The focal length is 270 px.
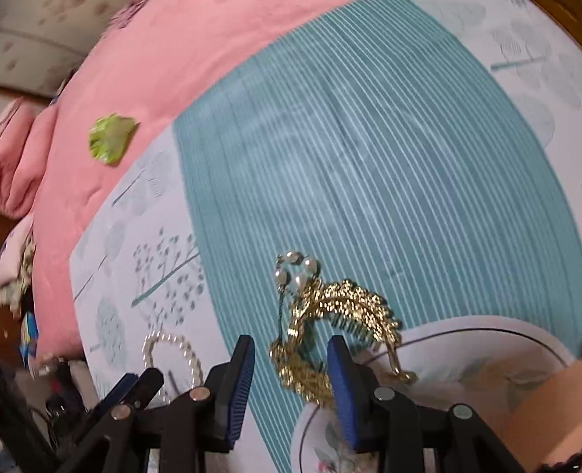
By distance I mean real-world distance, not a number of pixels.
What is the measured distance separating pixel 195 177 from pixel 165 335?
130mm

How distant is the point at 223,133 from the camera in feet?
0.615

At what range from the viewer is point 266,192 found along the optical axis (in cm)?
16.4

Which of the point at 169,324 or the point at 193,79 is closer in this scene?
the point at 169,324

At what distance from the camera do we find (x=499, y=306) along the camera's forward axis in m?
0.101

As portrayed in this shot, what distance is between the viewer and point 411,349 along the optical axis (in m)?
0.118

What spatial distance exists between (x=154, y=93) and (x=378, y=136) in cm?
54.0

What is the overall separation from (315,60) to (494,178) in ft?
0.452

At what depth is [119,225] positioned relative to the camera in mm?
242

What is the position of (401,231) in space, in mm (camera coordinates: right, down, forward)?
(56, -4, 128)

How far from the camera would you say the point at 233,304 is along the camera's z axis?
0.167 metres

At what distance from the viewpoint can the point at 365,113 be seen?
0.142m

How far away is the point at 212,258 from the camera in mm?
178

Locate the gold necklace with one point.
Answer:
[333, 317]

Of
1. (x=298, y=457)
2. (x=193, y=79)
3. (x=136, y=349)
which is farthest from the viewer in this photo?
(x=193, y=79)

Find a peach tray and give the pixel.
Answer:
(562,405)

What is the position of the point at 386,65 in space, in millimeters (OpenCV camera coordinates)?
(60, -112, 139)

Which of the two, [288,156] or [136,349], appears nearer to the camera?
[288,156]

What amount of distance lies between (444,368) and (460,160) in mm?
108
